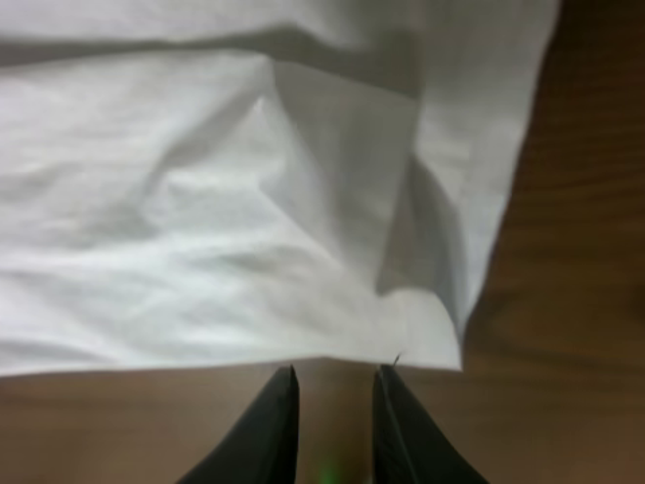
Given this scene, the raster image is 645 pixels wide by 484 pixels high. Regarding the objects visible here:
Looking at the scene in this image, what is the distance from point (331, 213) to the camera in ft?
0.544

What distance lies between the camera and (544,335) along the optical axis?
195 mm

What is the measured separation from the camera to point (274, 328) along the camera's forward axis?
194mm

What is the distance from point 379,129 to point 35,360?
0.188 metres

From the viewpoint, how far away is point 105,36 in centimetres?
13.6

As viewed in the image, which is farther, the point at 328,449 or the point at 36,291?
the point at 328,449

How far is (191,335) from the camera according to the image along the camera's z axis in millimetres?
197

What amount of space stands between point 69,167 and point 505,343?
0.637 feet

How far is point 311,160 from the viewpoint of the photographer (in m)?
0.156

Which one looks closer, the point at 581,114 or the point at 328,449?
the point at 581,114

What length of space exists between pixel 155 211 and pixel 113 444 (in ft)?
0.482

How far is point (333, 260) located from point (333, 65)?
7.4cm

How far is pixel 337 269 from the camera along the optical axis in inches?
7.02

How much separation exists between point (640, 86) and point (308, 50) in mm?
111

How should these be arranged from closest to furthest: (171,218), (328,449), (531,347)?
(171,218)
(531,347)
(328,449)

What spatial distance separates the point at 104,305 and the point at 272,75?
122mm

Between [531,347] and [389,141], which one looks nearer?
[389,141]

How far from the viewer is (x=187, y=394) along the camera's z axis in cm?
21.6

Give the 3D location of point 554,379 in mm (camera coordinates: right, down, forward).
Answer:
(114, 68, 210)

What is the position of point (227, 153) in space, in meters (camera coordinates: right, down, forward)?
(-0.033, -0.031, 0.155)

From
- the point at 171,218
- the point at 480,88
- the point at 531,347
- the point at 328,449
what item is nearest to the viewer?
the point at 480,88

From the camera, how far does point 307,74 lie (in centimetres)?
14.1

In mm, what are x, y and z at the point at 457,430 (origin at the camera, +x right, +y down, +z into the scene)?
(72, 100, 228)
